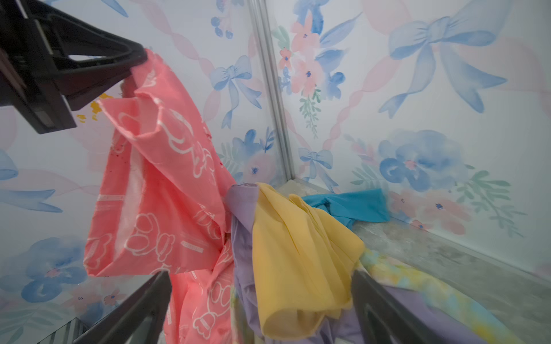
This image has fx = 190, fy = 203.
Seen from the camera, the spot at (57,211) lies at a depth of 0.40 m.
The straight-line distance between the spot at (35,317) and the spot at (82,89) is 0.59 m.
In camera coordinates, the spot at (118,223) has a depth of 0.19 m.
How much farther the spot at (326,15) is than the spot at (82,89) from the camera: 0.27 m.
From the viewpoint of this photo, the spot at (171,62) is 0.46 m away.
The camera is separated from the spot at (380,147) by 0.46 m.
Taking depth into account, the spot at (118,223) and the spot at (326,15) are 0.53 m apart.
